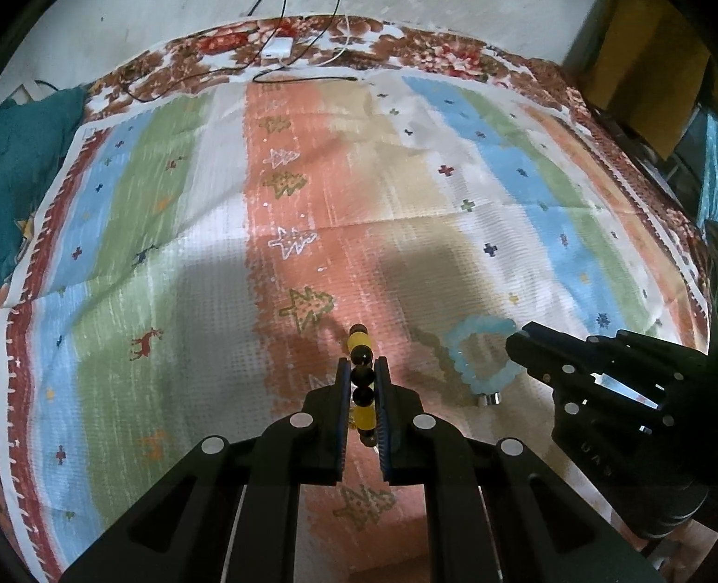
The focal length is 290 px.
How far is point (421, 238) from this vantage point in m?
0.261

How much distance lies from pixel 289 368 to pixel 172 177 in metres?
0.269

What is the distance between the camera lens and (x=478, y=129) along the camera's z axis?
0.404 metres

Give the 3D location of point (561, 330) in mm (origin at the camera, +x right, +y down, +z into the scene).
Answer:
(203, 38, 233)

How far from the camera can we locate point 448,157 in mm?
329

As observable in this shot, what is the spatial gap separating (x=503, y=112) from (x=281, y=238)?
1.889 feet

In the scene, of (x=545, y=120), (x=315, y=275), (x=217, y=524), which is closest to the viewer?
(x=217, y=524)

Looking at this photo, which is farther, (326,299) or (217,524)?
(326,299)

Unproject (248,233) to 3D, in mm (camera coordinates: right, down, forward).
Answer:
(-98, -52, 238)

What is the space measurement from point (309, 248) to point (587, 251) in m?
0.367

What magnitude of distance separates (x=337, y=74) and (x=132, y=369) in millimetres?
573

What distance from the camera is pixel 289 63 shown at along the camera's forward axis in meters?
0.458

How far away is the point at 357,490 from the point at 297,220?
22.5cm

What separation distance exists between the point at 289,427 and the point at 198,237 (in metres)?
0.210

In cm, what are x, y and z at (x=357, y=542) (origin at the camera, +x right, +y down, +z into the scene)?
(-0.1, 16.7, 13.5)

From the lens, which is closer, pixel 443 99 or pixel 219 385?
pixel 219 385

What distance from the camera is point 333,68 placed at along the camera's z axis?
45.4cm

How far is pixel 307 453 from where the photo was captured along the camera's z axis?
6.9 centimetres

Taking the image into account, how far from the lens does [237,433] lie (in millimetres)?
162

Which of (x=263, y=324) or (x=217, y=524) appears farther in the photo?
(x=263, y=324)

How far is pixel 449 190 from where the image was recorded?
0.980 feet

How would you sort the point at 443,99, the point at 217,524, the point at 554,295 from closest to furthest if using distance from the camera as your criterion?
the point at 217,524 < the point at 554,295 < the point at 443,99

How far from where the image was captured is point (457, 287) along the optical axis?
241mm
